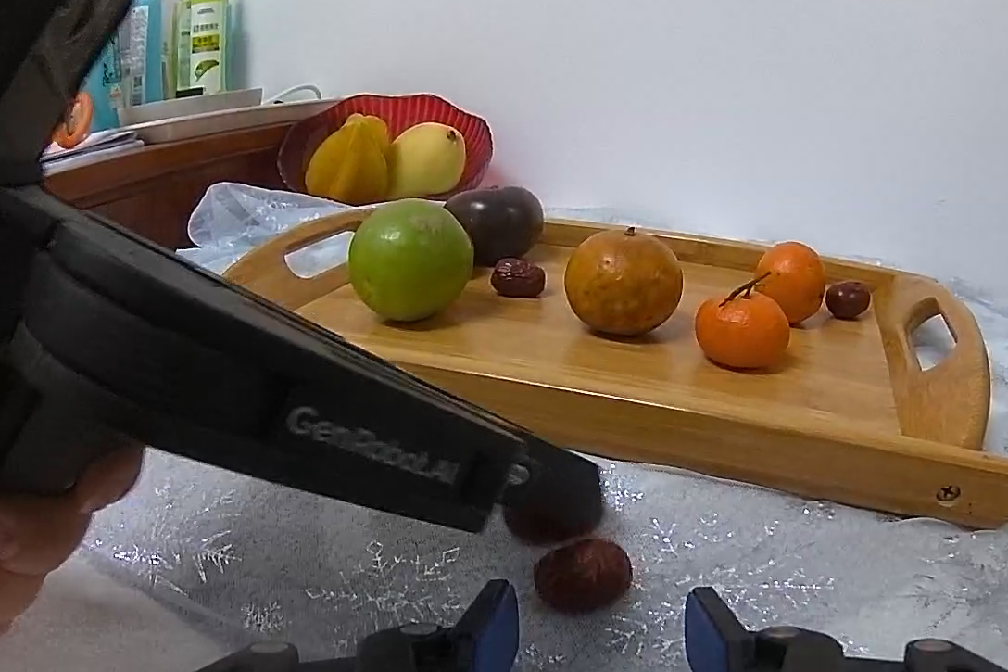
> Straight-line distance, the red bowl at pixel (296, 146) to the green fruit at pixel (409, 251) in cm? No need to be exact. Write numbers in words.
Forty-five centimetres.
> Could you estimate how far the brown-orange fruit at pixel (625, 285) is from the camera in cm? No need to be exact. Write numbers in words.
Twenty-nine centimetres.
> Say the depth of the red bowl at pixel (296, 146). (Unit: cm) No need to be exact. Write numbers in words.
Sixty-two centimetres.
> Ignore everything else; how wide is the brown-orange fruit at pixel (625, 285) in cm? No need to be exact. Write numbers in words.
Five centimetres.
